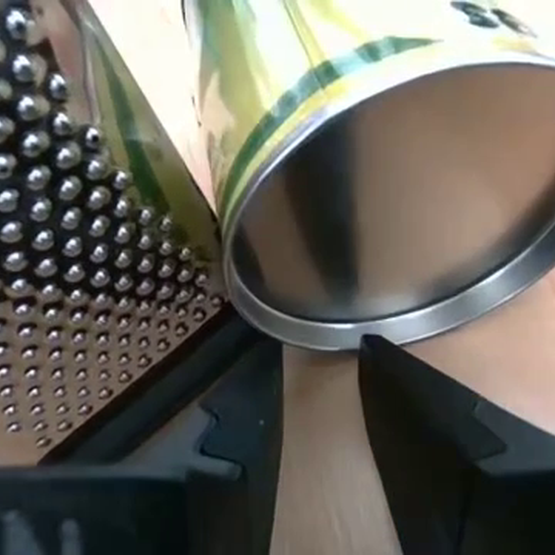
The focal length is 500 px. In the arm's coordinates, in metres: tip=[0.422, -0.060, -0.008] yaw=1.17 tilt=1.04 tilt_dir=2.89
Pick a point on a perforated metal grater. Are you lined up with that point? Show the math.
Perforated metal grater: pixel (8, 279)
Going straight down, the gripper lands at: (332, 361)
Gap right in the picture ≈ -0.042 m
Gap up in the picture ≈ -0.007 m (as if seen from straight overhead; perspective puts the point's pixel above the landing spot)
Picture right, in the arm's axes = (cos(yaw), sin(yaw)) = (cos(1.17), sin(1.17)) = (0.390, 0.921)
Picture up, in the arm's axes = (-sin(yaw), cos(yaw)) = (-0.921, 0.390)
Move = gap right × picture right + gap up × picture up = -0.042 × (0.390, 0.921) + (-0.007) × (-0.921, 0.390) = (-0.010, -0.041) m
Target = tip + move = (0.422, -0.060) + (-0.010, -0.041) = (0.412, -0.101) m
Length of the move = √((-0.010)² + (-0.041)²) = 0.042 m
Lined up (within 0.02 m)? 0.042 ≥ 0.02, so no
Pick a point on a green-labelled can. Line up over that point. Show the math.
Green-labelled can: pixel (330, 91)
Going straight down, the gripper lands at: (332, 361)
Gap right in the picture ≈ 0.010 m
Gap up in the picture ≈ 0.009 m
Picture right, in the arm's axes = (cos(yaw), sin(yaw)) = (cos(1.17), sin(1.17)) = (0.390, 0.921)
Picture up, in the arm's axes = (-sin(yaw), cos(yaw)) = (-0.921, 0.390)
Move = gap right × picture right + gap up × picture up = 0.010 × (0.390, 0.921) + 0.009 × (-0.921, 0.390) = (-0.004, 0.013) m
Target = tip + move = (0.422, -0.060) + (-0.004, 0.013) = (0.418, -0.047) m
Length of the move = √((-0.004)² + 0.013²) = 0.014 m
Lined up before moving (within 0.02 m)? 0.014 < 0.02, so yes
